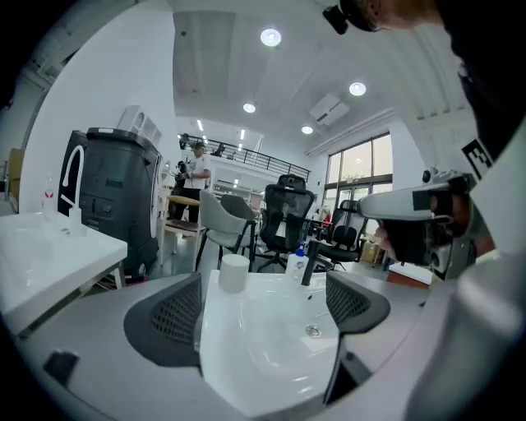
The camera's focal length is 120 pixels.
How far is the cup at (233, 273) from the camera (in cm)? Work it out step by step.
Physical span ≈ 8.2 cm
Endpoints: (219, 270), (247, 276)
Apparent span = √((247 − 219)² + (276 − 270)²) = 29 px
Depth = focal length × physical span ÷ apparent span = 120 × 8.2 ÷ 29 = 33.9 cm
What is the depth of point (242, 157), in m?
5.96
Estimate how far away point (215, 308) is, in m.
0.26
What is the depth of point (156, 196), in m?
0.95
